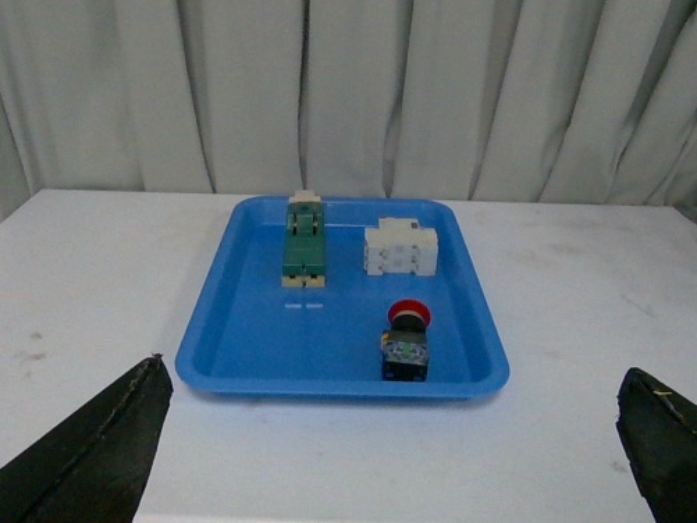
Query: What distance separates the point at <458, 57> from the camera? Give it in inches.
Result: Looks like 25.0 inches.
Query: How much distance separates the camera from the point at <628, 309>? Give it in inches.
Result: 22.3 inches or so.
Query: Please determine whether the point at <77, 365> is closer to the camera than the point at <195, 284>.
Result: yes
Query: Determine the distance from the point at <195, 284> to the point at <127, 139>. Give it in inches.
Result: My estimate is 10.4 inches.
Query: Would you say the point at <127, 139> lies more than 40 inches from where the camera is?
Result: no
Query: Check whether the distance from the camera to the point at <43, 513> exceeds 2 inches.
Result: yes
Query: camera to the point at <397, 188> distance pls
Give it in inches.
Result: Somewhere near 29.1 inches.
